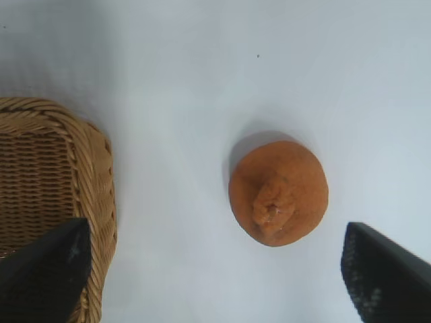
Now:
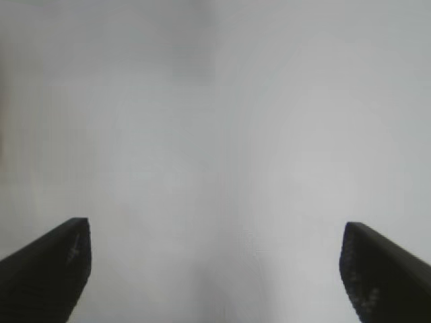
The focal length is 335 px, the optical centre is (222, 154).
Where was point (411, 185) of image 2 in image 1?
out of view
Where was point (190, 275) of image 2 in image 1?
out of view
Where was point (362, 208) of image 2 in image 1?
out of view
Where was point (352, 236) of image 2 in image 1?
on the gripper
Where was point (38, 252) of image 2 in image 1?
on the gripper
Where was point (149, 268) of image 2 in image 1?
out of view
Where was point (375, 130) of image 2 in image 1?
out of view
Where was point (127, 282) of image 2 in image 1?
out of view
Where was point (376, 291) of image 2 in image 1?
on the gripper
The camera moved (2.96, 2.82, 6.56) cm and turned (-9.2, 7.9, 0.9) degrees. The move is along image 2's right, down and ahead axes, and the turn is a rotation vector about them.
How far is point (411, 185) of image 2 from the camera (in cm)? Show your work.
In image 1: out of view, so can't triangulate
Estimated depth ≈ 25.9 cm
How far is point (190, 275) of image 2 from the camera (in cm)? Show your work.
In image 1: out of view, so can't triangulate
Estimated depth ≈ 28.4 cm
